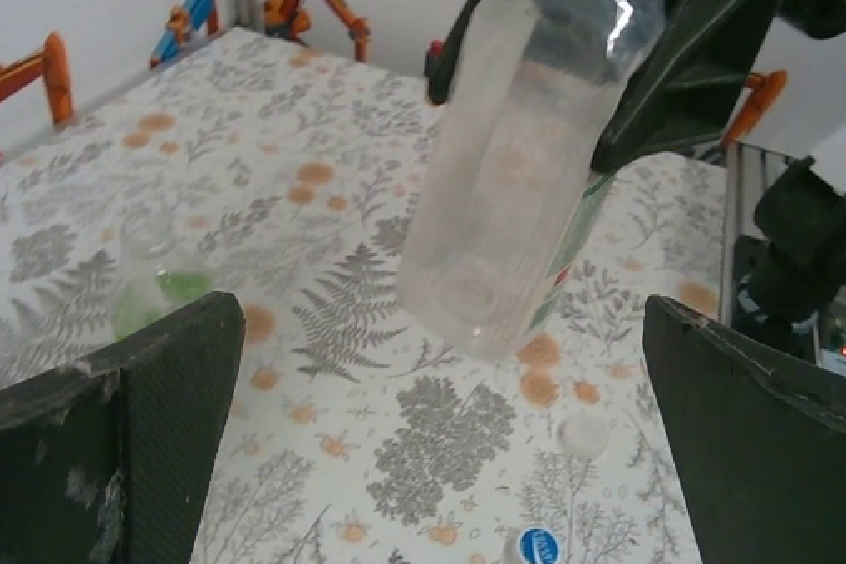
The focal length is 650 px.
[request] fingers to the white cap near <582, 436> how far
Answer in a sentence.
[reply] The white cap near <582, 436> is located 38.0 cm from the end effector's fingertips.
[request] does the gripper need to shift right to line up with the blue cap near <536, 551>
[reply] Yes
[request] Along the gripper's pointing direction, how far is the fingertip plane from the blue cap near <536, 551>? Answer in a sentence.
[reply] Measured along the approach axis, the fingertips are short of the blue cap near <536, 551> by 2.3 cm.
